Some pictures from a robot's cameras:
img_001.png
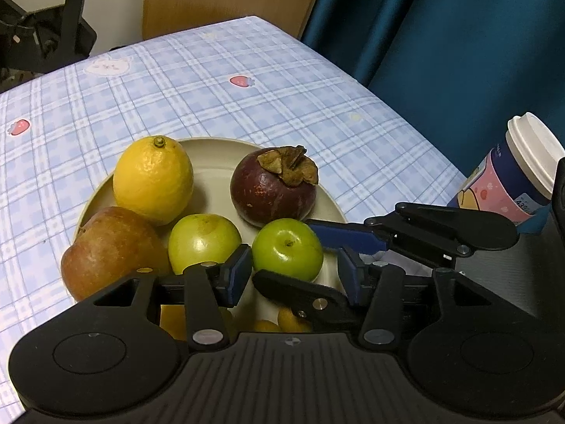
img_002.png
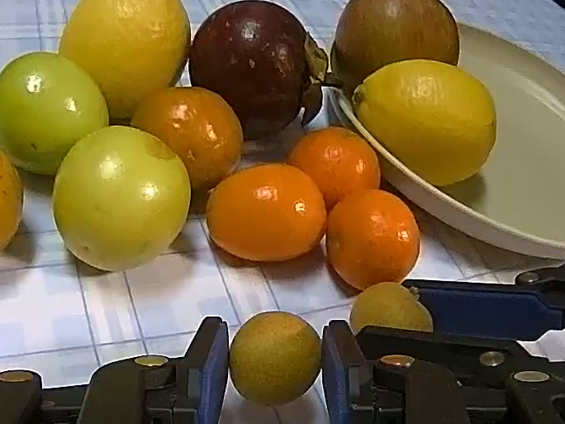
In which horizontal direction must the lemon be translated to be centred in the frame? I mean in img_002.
left
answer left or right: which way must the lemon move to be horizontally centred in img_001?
right
